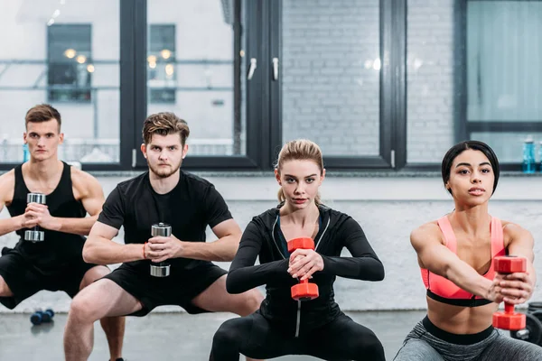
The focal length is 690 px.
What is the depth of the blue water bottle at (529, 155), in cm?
496.5
